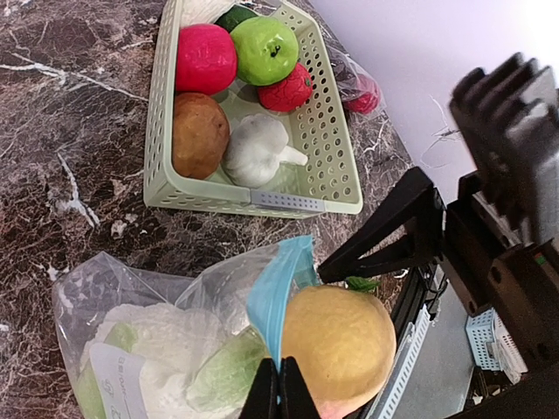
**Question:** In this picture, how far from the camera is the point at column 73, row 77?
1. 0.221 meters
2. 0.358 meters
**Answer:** 1

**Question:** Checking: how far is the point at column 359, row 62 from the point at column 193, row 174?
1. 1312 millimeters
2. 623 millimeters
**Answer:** 2

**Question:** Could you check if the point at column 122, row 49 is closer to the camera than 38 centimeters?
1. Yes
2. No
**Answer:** 1

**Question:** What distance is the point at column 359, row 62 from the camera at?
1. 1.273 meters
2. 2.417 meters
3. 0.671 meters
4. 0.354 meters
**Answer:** 3

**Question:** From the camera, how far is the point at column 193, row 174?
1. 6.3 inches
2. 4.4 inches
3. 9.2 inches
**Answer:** 3

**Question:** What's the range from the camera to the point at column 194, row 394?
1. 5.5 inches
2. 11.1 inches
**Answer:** 1

